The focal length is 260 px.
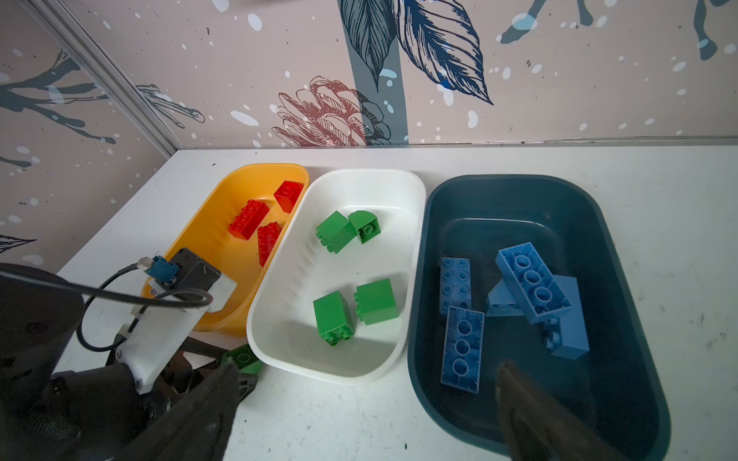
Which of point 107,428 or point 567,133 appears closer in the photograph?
point 107,428

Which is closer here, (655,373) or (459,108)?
(655,373)

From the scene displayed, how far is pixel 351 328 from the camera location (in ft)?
0.91

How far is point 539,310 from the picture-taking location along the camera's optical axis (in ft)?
0.73

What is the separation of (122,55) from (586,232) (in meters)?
0.85

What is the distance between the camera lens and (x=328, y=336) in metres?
0.27

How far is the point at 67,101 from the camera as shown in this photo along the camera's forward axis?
0.52 meters

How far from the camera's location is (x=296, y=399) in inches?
10.59

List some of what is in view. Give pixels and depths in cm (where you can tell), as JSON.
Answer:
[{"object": "teal container", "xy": [599, 223], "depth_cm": 23.9}, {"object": "white container", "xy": [415, 223]}]

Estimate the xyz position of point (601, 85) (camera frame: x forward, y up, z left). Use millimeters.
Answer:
(363, 185, -328)

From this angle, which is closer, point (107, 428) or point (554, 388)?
point (107, 428)

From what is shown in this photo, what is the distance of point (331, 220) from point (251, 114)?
1.198 feet

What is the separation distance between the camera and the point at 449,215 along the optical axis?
13.31 inches

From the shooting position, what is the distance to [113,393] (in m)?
0.17

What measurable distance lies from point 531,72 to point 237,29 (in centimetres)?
47.8

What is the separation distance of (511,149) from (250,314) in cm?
42.8

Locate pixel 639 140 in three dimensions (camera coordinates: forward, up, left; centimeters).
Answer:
(39.3, 12.3, -41.3)

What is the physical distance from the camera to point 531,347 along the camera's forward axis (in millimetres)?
248
